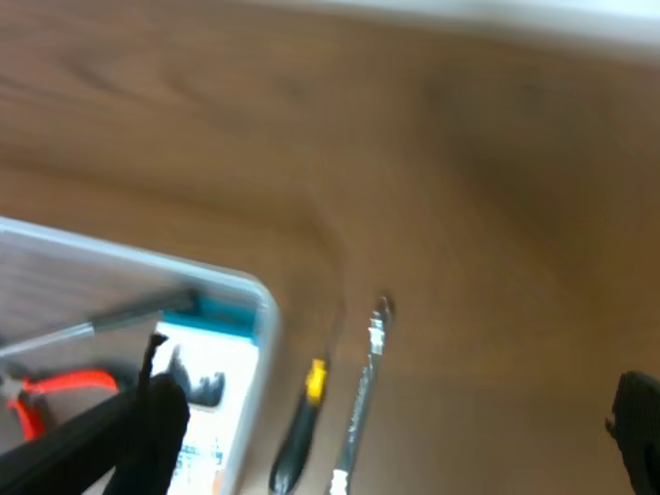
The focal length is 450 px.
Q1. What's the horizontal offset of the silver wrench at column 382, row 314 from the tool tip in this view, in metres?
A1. About 0.013 metres left.

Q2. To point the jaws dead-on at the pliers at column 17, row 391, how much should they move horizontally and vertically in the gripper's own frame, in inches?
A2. It's 11.7 inches left and 6.9 inches down in the gripper's frame.

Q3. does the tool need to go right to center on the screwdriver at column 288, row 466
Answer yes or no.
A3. No.

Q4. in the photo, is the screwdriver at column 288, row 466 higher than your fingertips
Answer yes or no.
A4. No.

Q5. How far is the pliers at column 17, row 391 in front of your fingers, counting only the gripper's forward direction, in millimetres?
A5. Something like 192 millimetres.

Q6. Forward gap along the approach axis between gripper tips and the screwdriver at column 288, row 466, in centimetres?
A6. Around 15.9 centimetres forward.

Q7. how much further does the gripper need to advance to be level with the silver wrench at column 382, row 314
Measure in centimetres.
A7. 24.4 centimetres or so.

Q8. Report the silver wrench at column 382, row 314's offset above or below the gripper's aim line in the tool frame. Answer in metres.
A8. Shift 0.136 metres down.

